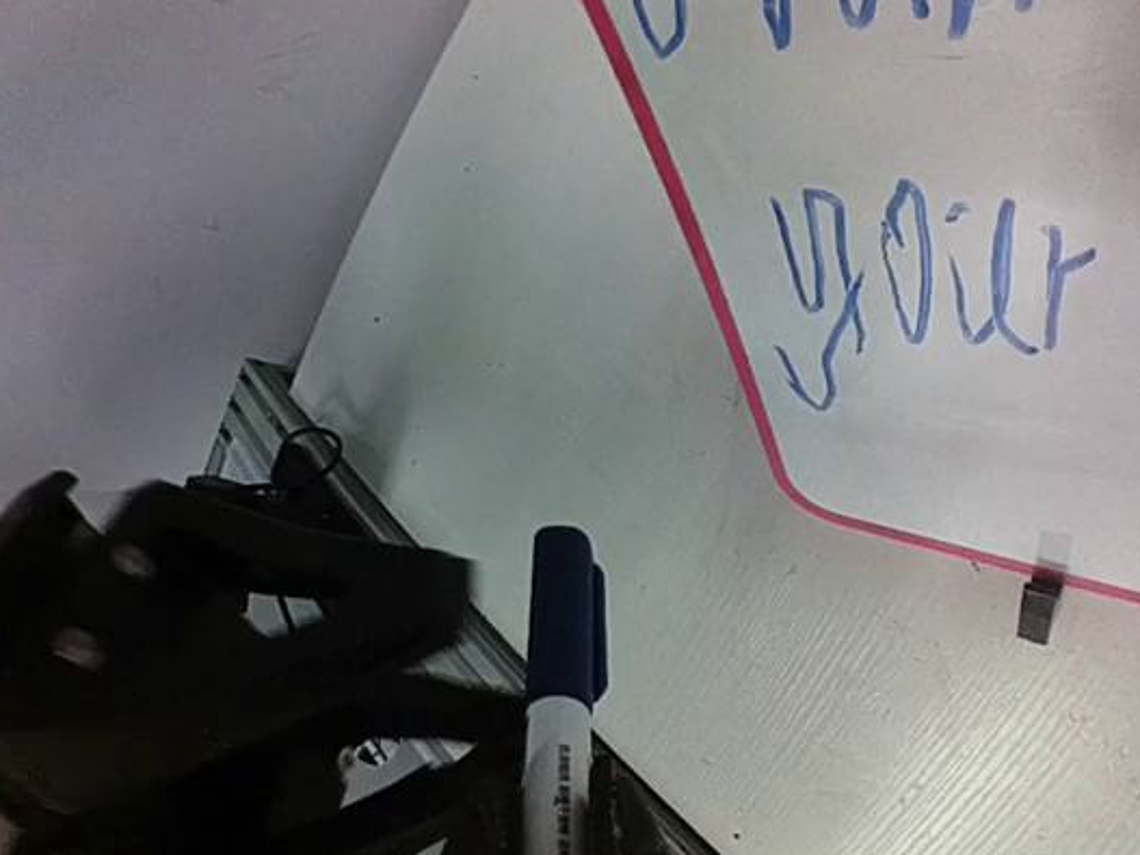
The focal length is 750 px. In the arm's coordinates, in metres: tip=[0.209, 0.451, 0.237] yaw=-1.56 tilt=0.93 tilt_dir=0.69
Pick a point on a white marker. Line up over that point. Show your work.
White marker: pixel (557, 823)
Going straight down, the gripper lands at: (563, 807)
Offset right in the picture ~ 0.004 m
Offset up in the picture ~ 0.000 m
Picture right, in the arm's axes = (cos(yaw), sin(yaw)) = (cos(-1.56), sin(-1.56)) = (0.011, -1.000)
Picture up, in the arm's axes = (-sin(yaw), cos(yaw)) = (1.000, 0.011)
Move = offset right * picture right + offset up * picture up = 0.004 * (0.011, -1.000) + 0.000 * (1.000, 0.011) = (0.000, -0.004) m
Goal = tip + move = (0.209, 0.451) + (0.000, -0.004) = (0.209, 0.447) m
Length of the move = sqrt(0.000**2 + (-0.004)**2) = 0.004 m
Lined up to begin with (within 0.02 m)? 0.004 < 0.02, so yes
